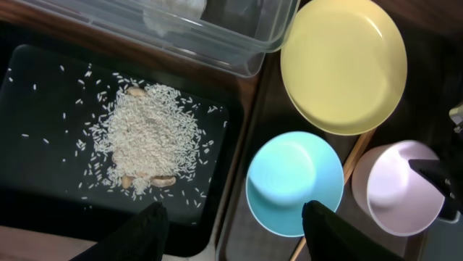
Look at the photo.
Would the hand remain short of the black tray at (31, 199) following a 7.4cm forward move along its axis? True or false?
true
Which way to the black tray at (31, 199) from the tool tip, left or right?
left
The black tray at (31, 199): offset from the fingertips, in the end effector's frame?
left: 22.4cm; down: 11.0cm; forward: 12.7cm
